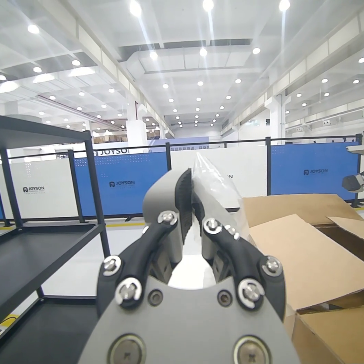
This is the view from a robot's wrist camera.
Prompt: What's the distance to the surface at (x=72, y=187) from the camera position?
Response: 8.4 ft

Prompt: The surface at (x=177, y=122) is how far from the camera?
Response: 24.4 ft

Prompt: Now find how far the surface at (x=72, y=187) is from the surface at (x=259, y=175).
Response: 9.3 ft

Prompt: Figure out whether the surface at (x=177, y=299) or the surface at (x=69, y=157) is nearer the camera.
Response: the surface at (x=177, y=299)

Prompt: Depth reading at the surface at (x=71, y=171)?
Response: 8.3 ft

Prompt: For this image, determine the depth of the surface at (x=66, y=173).
Response: 8.3 ft

Prompt: How far would I have to move to get from the surface at (x=69, y=157) to the surface at (x=71, y=171) in a straight line?
Response: 0.7 ft

Prompt: How far back from the lens is the surface at (x=259, y=175)?
Response: 7.8 ft

